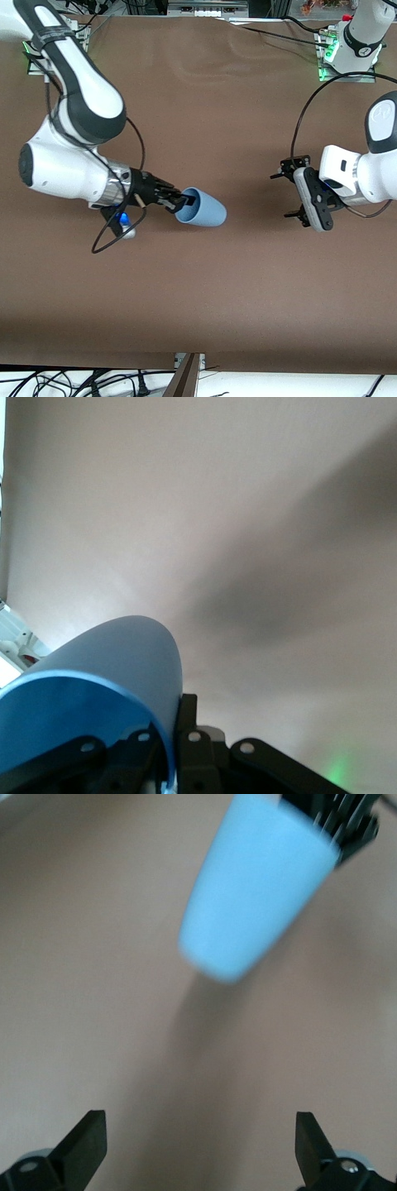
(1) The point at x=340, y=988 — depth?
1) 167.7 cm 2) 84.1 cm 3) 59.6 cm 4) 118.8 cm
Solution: 3)
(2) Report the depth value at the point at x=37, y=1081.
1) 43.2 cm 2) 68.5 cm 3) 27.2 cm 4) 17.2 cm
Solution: 1)
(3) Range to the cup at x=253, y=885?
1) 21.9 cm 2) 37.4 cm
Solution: 1)
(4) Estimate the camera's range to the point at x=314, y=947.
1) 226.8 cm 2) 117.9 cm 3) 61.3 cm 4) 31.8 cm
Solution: 3)
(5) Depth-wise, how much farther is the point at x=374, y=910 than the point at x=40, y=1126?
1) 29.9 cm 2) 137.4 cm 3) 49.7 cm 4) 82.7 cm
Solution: 1)
